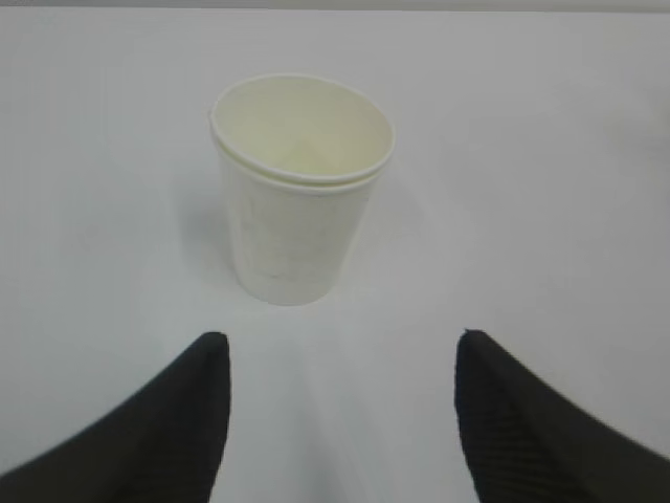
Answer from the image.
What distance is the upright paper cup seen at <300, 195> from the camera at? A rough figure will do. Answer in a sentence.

The camera sees the upright paper cup seen at <300, 195> at a depth of 7 in.

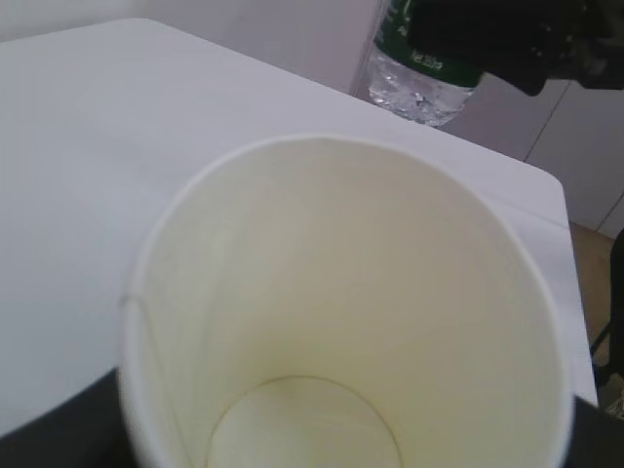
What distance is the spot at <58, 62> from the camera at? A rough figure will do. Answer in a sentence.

The camera sees the spot at <58, 62> at a depth of 19 in.

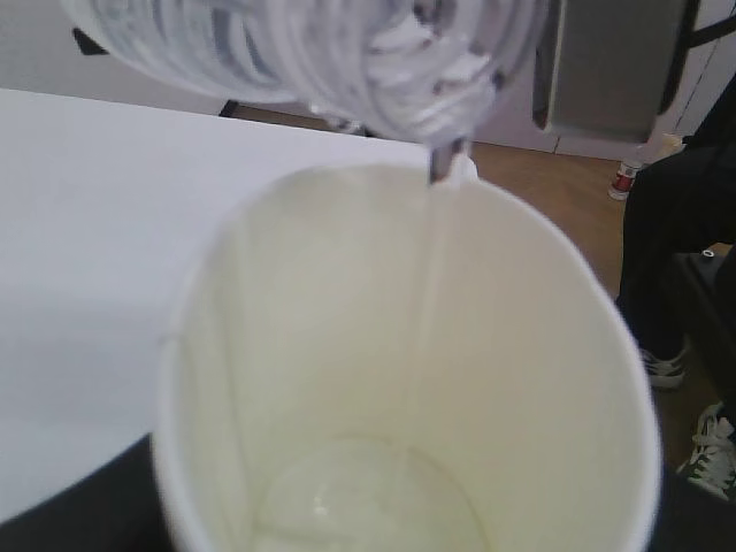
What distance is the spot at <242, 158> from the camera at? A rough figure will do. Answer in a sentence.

The camera sees the spot at <242, 158> at a depth of 18 in.

